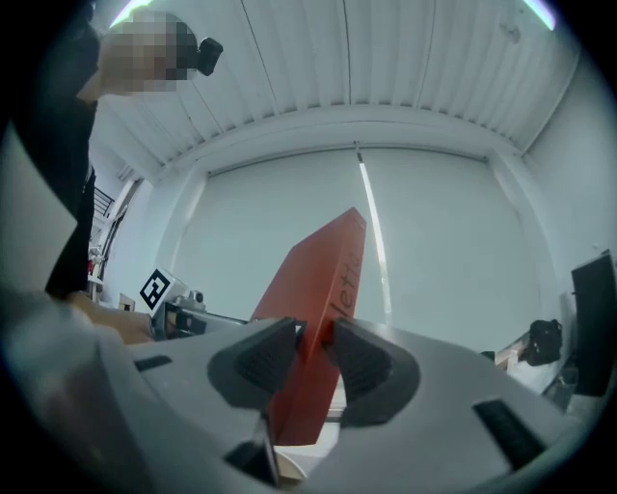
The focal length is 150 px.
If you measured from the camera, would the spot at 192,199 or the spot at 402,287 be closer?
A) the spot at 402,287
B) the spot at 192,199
A) the spot at 402,287
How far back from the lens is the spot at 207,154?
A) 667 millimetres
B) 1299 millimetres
B) 1299 millimetres
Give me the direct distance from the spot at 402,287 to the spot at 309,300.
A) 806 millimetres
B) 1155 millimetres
A) 806 millimetres
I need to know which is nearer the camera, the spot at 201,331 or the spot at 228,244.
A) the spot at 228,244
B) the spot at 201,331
B) the spot at 201,331
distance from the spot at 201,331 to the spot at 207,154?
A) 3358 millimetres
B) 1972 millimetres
B) 1972 millimetres
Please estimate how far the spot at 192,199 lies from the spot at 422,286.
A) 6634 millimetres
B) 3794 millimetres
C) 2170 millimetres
C) 2170 millimetres
